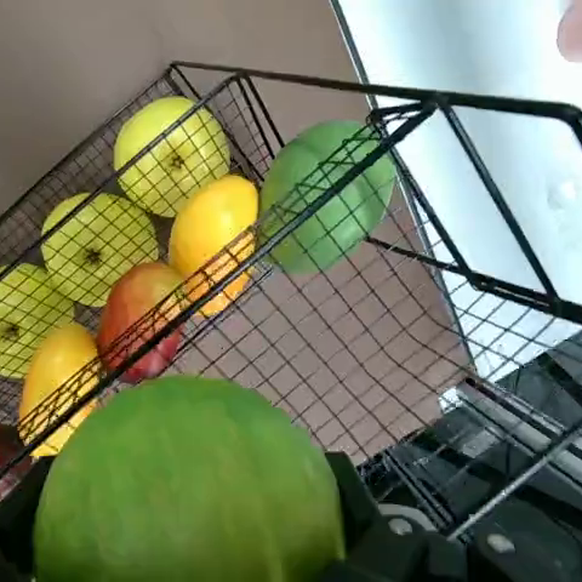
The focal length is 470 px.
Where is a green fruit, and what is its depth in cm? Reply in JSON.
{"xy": [189, 481], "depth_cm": 9.9}
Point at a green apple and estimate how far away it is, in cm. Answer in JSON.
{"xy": [6, 324], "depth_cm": 43.1}
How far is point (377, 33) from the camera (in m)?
0.523
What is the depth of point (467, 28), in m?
0.538
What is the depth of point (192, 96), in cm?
49.8
